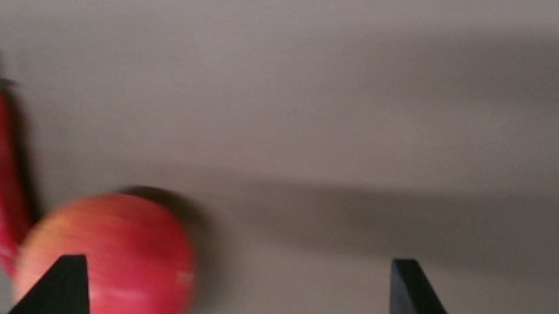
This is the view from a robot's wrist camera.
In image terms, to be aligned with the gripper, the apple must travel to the right.
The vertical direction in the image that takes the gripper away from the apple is up.
